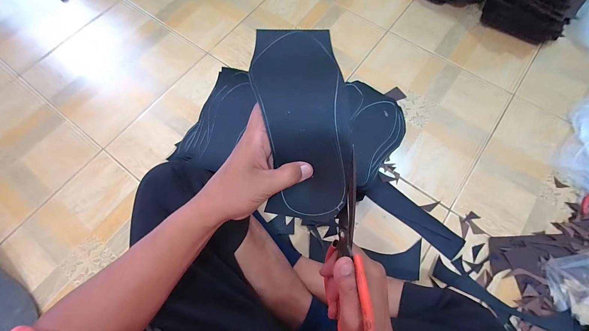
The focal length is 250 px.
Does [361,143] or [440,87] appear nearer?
[361,143]

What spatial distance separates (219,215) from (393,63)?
0.698m

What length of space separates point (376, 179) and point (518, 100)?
479 mm

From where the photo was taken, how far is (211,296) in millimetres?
373

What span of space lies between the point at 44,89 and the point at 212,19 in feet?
1.720

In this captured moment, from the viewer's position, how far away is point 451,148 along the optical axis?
645 millimetres

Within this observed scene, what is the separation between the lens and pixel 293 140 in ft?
0.865

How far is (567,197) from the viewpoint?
591 mm

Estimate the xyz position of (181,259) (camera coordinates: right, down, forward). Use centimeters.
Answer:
(-12.2, 10.1, 26.8)

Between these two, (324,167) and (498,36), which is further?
(498,36)

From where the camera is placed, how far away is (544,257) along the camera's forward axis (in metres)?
0.543

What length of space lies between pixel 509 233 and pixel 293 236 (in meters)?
0.493

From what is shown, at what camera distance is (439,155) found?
0.641m

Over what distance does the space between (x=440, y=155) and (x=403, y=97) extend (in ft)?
0.616

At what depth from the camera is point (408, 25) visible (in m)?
0.772

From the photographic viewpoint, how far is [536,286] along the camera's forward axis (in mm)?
523

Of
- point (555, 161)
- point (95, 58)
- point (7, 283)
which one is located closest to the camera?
point (7, 283)

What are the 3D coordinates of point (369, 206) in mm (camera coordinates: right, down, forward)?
(179, 99, 595)

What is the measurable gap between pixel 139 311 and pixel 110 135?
22.74 inches

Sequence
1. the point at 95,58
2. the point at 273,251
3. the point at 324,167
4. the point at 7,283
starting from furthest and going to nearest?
the point at 95,58 → the point at 7,283 → the point at 273,251 → the point at 324,167

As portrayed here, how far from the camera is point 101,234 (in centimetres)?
59.7

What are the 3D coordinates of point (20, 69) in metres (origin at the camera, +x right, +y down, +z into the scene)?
(-0.814, -0.285, 0.737)

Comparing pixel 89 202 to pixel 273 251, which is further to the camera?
pixel 89 202
